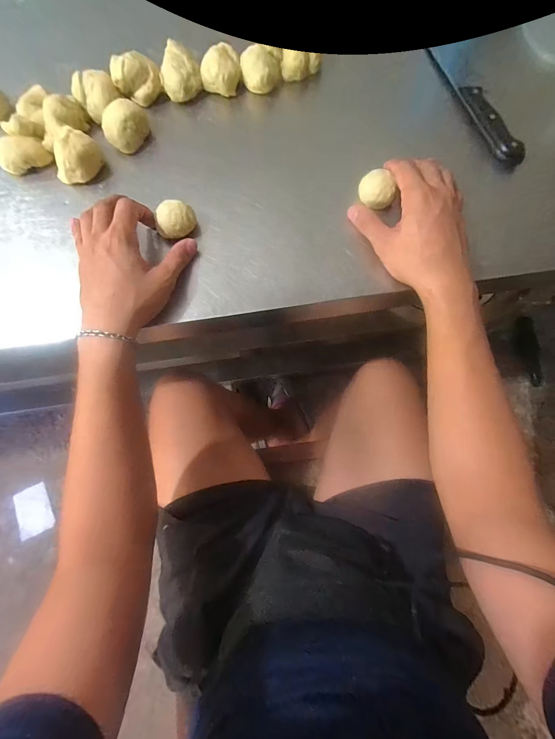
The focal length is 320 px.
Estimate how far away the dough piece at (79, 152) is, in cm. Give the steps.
Edges: (68, 125), (68, 185)
True span ~ 7.2 cm
Span in pixels = 185 - 125 = 60 px
Depth = focal length * true span / span in pixels = 320 * 7.2 / 60 = 38.4 cm
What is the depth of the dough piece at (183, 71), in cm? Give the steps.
Edges: (172, 39), (183, 104)
True span ~ 8.5 cm
Span in pixels = sqrt((183 - 172)**2 + (104 - 39)**2) = 66 px
Depth = focal length * true span / span in pixels = 320 * 8.5 / 66 = 41.2 cm
